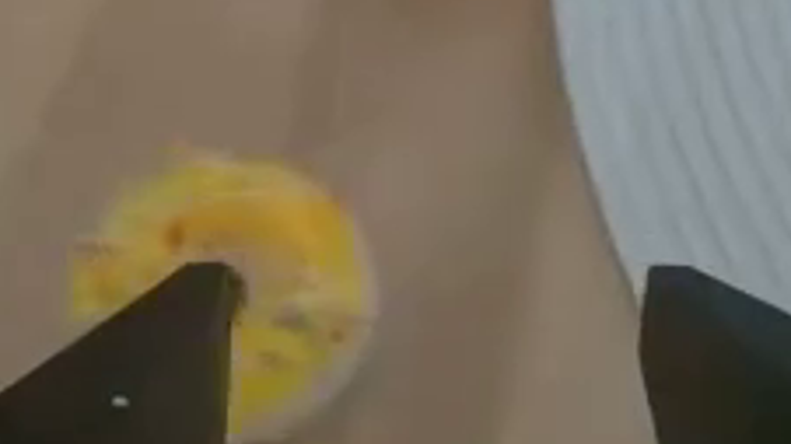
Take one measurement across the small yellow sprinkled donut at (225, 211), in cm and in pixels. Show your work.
Physical span ≈ 4.6 cm
Edges: (122, 192), (347, 376)
Span in the image = √((347 − 122)² + (376 − 192)²) = 291 px
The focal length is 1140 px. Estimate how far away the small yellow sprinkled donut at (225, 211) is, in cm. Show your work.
Distance from the camera = focal length × physical span / span in the image = 1140 × 4.6 / 291 = 18.0 cm
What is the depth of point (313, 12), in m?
0.219
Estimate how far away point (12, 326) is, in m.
0.193
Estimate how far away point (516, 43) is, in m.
0.210
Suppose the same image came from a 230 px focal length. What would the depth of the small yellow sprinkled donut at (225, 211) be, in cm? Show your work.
Distance from the camera = focal length × physical span / span in the image = 230 × 4.6 / 291 = 3.6 cm
